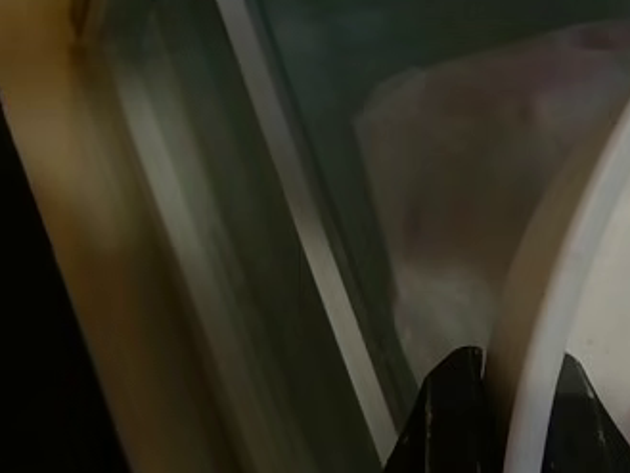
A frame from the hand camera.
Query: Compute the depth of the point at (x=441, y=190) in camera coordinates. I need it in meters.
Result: 0.279
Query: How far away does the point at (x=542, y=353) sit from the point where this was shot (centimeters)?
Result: 7.4
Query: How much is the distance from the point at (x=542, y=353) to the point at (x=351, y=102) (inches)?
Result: 10.2
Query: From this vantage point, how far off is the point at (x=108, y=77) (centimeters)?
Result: 49.2
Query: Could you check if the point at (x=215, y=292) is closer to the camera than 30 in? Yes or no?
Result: Yes
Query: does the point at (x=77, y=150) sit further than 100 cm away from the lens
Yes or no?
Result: No
